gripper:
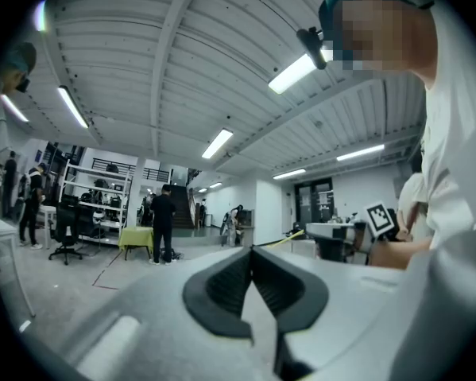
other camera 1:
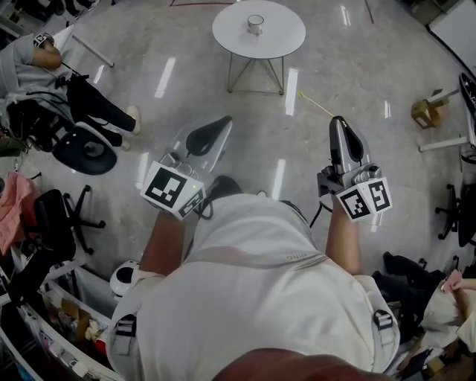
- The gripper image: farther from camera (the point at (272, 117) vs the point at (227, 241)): The point at (227, 241).
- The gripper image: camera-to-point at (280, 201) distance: 441 cm.
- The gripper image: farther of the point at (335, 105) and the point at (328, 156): The point at (328, 156).
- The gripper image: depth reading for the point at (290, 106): 180 cm.
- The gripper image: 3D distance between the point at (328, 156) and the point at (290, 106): 215 cm.
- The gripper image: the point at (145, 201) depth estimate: 325 cm.
